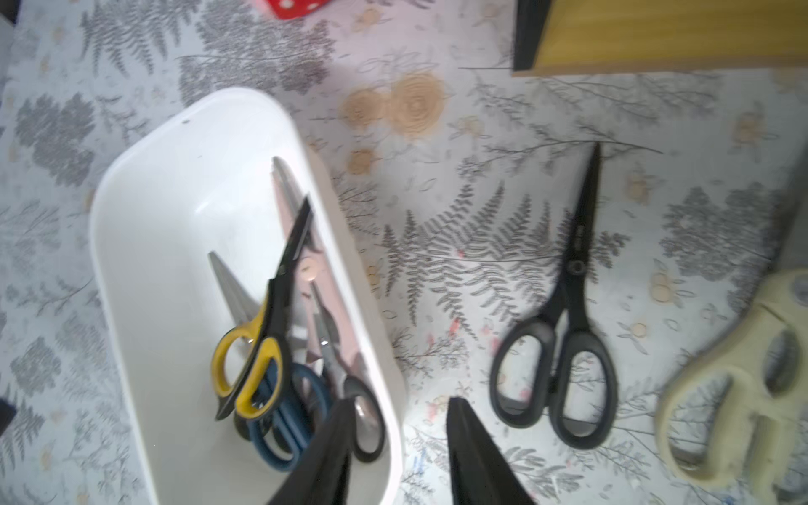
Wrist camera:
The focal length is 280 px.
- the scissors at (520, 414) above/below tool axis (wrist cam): 7.9 centimeters down
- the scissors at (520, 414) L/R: right
